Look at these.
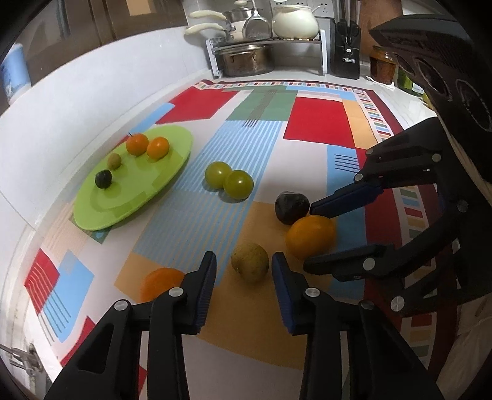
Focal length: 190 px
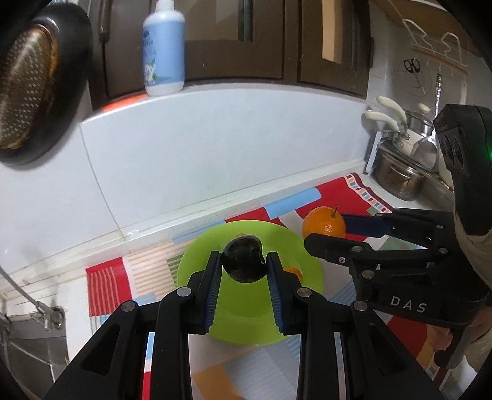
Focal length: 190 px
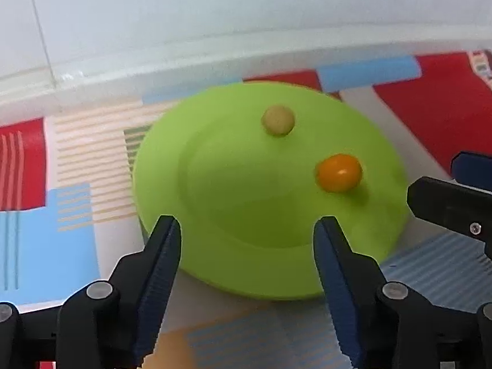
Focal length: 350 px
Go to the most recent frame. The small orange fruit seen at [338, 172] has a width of 38 millimeters.
